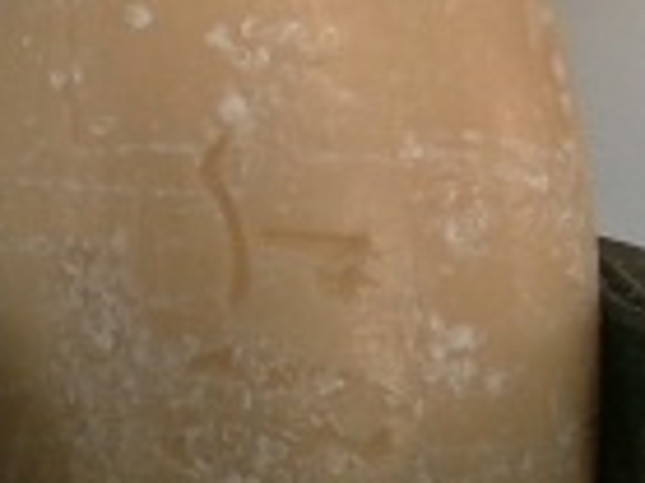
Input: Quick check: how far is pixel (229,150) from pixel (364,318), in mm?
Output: Roughly 15 mm.
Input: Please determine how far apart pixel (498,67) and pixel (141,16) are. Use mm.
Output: Roughly 27 mm.
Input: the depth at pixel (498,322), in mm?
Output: Roughly 76 mm.
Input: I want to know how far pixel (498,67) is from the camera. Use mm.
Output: Roughly 79 mm.
